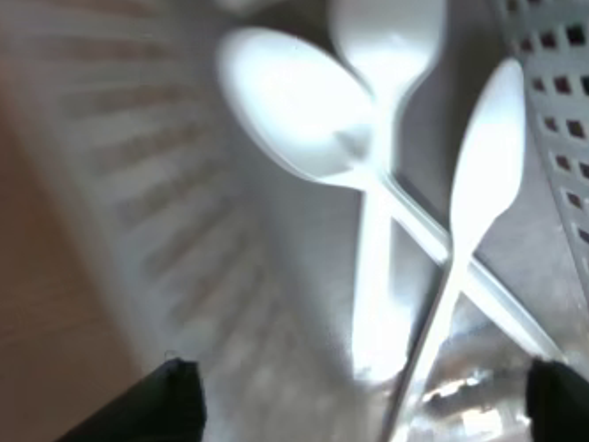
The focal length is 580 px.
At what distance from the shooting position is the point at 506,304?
0.215 meters

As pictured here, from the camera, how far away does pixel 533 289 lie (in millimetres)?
214

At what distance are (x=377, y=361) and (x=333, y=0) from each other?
0.137 metres

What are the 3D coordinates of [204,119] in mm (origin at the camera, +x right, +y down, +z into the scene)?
(-32, -37, 212)

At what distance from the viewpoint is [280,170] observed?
8.42 inches

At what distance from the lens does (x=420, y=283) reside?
218 millimetres

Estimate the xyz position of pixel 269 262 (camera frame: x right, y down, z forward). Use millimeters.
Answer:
(-9, 15, 221)

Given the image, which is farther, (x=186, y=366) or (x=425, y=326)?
(x=425, y=326)

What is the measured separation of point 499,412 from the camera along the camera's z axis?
0.744 ft

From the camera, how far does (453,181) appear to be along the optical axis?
0.204 m

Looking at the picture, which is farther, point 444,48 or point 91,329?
point 91,329

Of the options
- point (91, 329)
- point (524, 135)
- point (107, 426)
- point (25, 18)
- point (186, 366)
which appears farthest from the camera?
point (91, 329)

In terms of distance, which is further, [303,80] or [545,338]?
[545,338]

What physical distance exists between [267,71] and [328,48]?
2.6 cm

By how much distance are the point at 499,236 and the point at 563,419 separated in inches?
5.58

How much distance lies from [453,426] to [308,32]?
0.164 metres

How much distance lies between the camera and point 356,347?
22.8 centimetres

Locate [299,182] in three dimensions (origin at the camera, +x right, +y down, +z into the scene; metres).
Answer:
(0.003, -0.014, 0.214)

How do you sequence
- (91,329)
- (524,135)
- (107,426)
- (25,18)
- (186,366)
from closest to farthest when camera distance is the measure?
(107,426)
(186,366)
(524,135)
(25,18)
(91,329)

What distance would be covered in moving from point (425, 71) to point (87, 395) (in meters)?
0.187

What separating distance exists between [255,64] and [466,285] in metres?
0.112

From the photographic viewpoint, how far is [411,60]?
7.68 inches

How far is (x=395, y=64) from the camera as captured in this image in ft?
0.644
